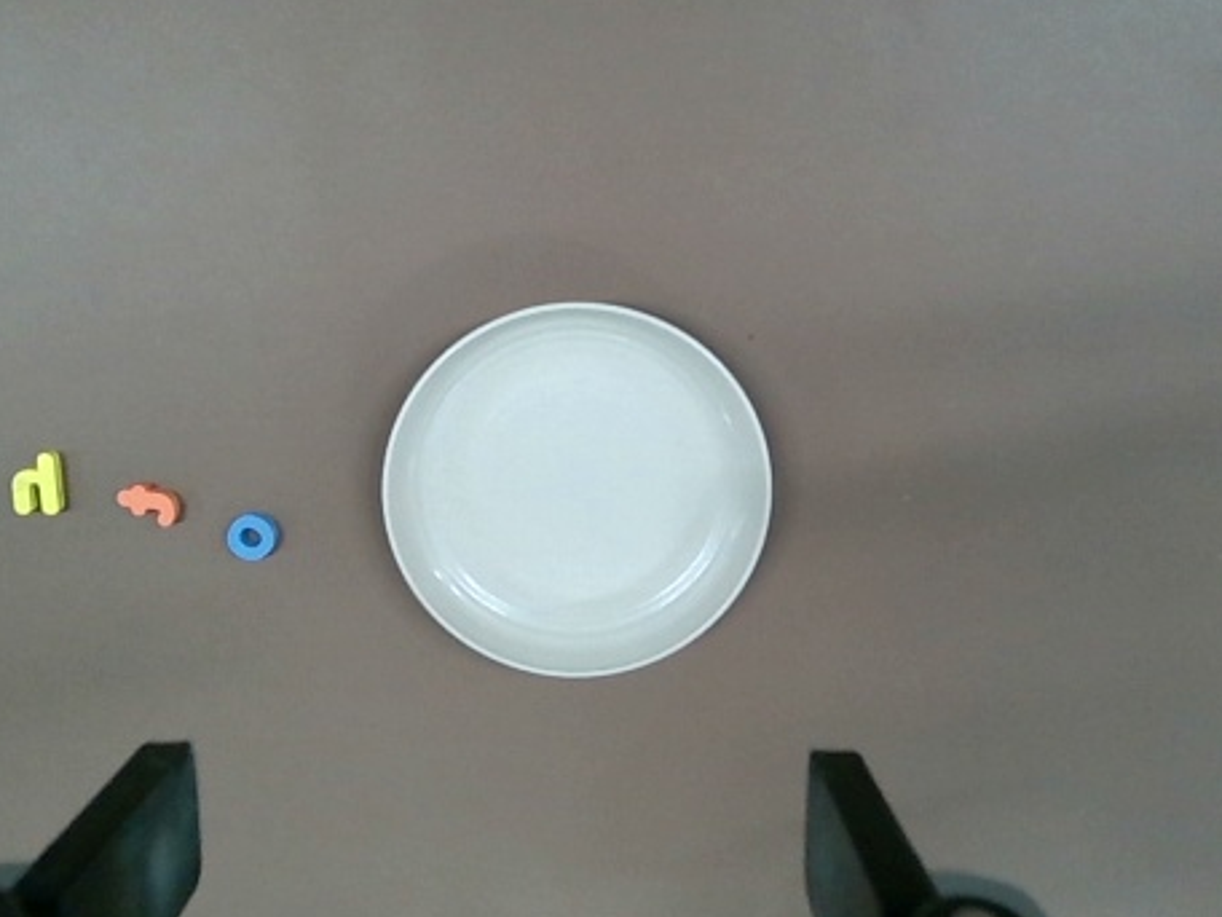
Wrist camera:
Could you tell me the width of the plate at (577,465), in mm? Probably around 197 millimetres.
